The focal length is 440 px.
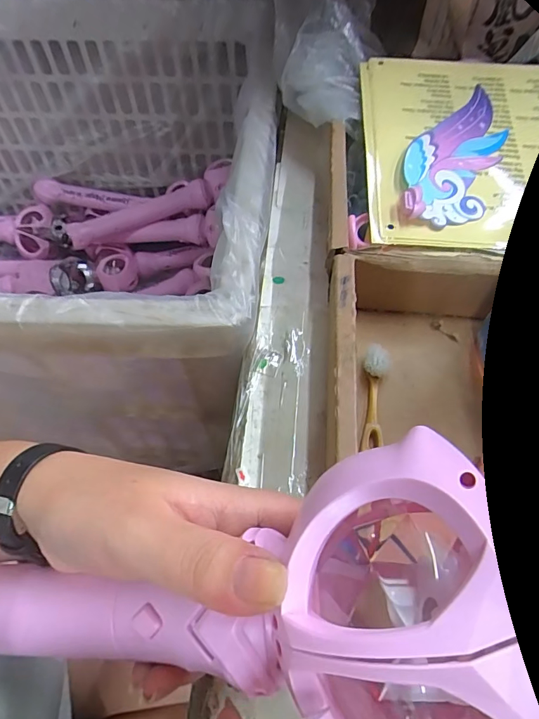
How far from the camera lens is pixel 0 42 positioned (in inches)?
26.39

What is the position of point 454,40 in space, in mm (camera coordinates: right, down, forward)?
(196, -337, 461)

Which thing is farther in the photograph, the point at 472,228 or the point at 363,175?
the point at 363,175

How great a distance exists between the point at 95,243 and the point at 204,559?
2.685 ft

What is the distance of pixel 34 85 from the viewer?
0.725 m

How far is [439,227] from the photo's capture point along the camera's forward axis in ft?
1.092

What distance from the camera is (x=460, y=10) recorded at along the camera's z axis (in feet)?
1.436

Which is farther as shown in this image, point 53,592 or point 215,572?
point 53,592

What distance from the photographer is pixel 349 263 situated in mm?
291

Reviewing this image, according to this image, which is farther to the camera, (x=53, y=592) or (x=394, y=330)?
(x=394, y=330)

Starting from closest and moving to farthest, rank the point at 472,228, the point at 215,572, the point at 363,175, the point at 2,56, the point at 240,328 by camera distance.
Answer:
the point at 215,572
the point at 240,328
the point at 472,228
the point at 363,175
the point at 2,56

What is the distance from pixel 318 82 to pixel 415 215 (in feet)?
0.586

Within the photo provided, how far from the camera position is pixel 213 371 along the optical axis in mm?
359

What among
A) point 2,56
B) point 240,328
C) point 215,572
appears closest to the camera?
point 215,572

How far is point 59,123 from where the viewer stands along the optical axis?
776mm

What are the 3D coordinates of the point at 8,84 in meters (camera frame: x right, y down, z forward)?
(-0.433, -0.457, 0.723)

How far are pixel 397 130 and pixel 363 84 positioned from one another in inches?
2.50

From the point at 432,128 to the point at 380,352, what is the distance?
215 millimetres

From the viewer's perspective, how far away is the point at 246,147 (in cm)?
41.3

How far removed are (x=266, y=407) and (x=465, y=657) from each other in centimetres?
20.6

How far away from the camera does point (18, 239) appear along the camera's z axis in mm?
850

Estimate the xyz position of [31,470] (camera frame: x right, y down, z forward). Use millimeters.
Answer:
(-99, 46, 181)

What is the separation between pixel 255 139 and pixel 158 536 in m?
0.383
